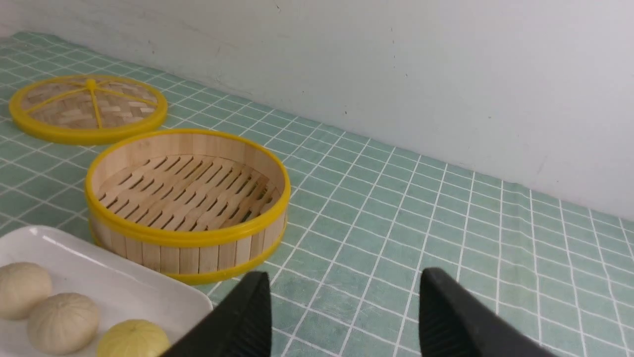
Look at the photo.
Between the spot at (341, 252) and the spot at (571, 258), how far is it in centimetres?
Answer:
32.9
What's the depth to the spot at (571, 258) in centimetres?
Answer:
62.3
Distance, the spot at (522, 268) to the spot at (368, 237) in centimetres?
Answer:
20.3
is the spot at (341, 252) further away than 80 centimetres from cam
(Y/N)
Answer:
N
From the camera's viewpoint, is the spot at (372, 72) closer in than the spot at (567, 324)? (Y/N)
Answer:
N
